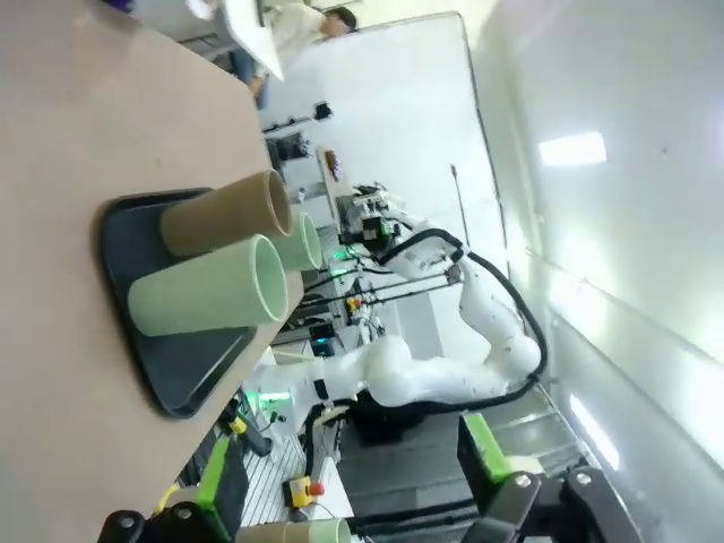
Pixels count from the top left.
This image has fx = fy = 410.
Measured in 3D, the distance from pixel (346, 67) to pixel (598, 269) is 262.2 cm.
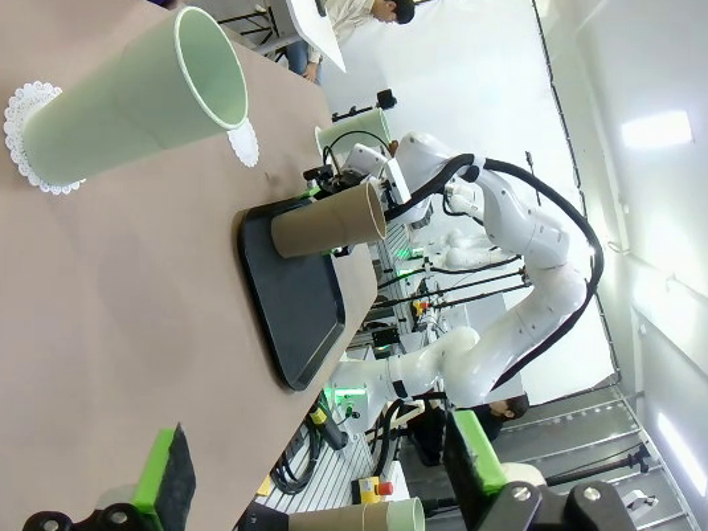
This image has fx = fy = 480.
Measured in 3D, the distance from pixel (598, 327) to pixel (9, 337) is 432.6 cm.
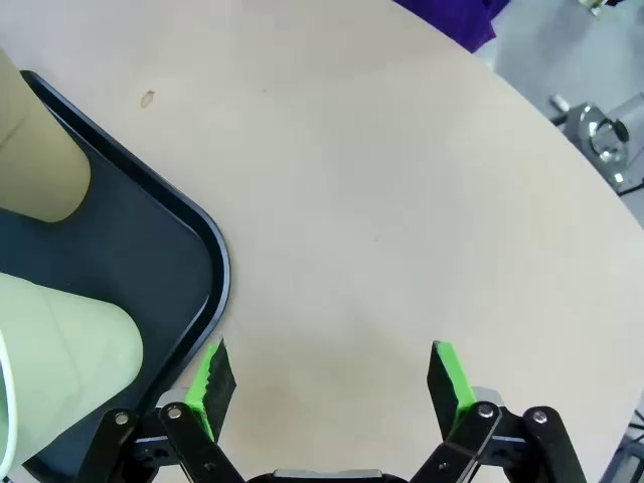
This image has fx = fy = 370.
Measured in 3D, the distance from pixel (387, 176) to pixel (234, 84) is 14.4 cm.
